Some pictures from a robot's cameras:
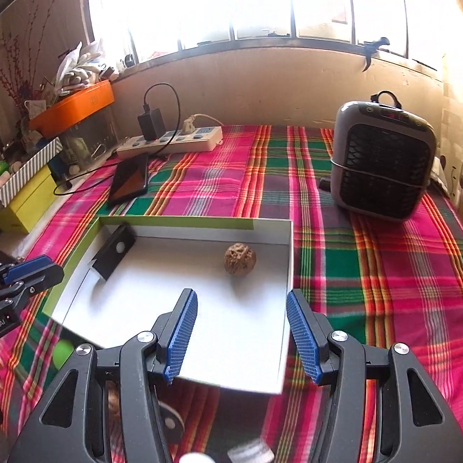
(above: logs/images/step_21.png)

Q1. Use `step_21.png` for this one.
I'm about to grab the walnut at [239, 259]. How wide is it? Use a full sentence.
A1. To fit around the walnut at [239, 259], the fingers should spread 29 mm.

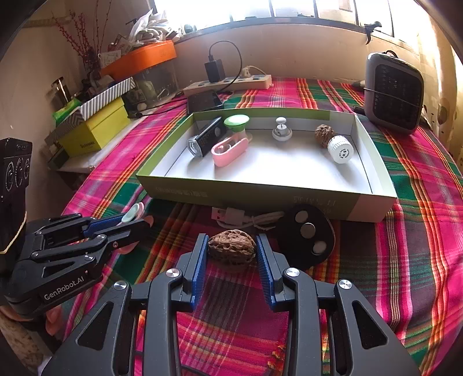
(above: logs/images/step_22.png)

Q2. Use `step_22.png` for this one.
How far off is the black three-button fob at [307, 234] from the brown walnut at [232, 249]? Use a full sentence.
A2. Measured in 3D, the distance from the brown walnut at [232, 249] to the black three-button fob at [307, 234] is 52 mm.

